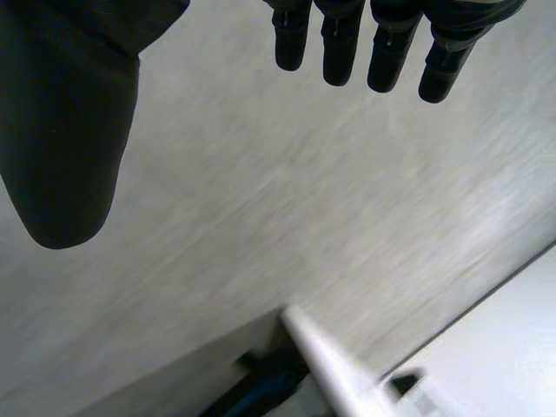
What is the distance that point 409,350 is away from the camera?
184.3cm

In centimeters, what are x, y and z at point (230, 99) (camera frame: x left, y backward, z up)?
(8.9, -68.7, 21.3)

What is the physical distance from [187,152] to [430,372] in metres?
1.711

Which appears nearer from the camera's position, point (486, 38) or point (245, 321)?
point (486, 38)

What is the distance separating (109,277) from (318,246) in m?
0.578

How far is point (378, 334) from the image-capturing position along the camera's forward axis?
157.3 centimetres

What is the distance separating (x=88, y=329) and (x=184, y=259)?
0.304m

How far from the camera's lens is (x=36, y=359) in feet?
2.774

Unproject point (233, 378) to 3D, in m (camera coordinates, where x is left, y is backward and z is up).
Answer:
(0.156, -1.269, -0.644)

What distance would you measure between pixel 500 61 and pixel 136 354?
1318mm

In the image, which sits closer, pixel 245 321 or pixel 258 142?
pixel 258 142

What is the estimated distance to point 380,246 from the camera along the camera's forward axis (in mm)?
1184

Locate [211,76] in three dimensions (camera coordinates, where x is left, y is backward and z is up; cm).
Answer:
(12.0, -64.7, 24.4)

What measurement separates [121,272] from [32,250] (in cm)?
18.7

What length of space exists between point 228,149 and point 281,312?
2.132 feet

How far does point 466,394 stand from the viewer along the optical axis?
160.7cm

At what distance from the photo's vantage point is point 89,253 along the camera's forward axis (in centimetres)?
74.6

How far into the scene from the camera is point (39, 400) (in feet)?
3.036

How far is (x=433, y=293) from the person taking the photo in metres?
1.559

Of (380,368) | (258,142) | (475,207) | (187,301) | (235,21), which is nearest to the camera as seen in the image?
(235,21)

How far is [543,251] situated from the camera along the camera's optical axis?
1.836 m

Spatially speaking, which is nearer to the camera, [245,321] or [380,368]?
[245,321]

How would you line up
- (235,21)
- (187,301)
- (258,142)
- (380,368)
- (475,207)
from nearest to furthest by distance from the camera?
(235,21) → (258,142) → (187,301) → (475,207) → (380,368)
